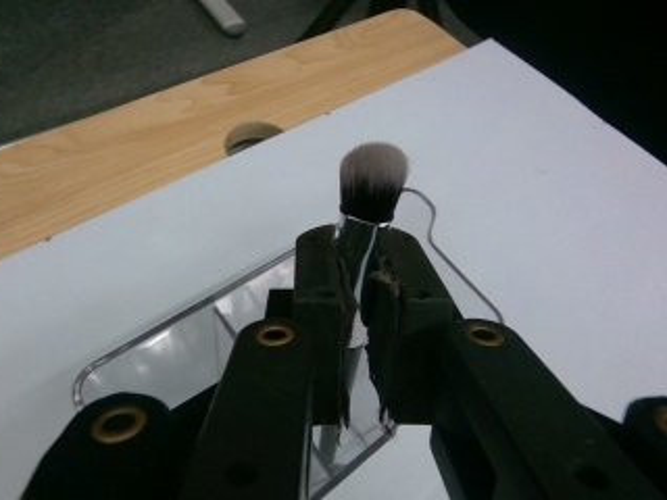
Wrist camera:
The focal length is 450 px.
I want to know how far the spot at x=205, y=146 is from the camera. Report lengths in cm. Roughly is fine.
32 cm
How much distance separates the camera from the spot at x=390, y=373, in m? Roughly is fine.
0.08 m
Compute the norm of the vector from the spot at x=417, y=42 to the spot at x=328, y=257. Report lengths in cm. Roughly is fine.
40 cm
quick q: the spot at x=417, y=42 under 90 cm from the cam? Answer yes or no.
yes
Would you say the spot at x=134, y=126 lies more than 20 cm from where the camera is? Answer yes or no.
yes
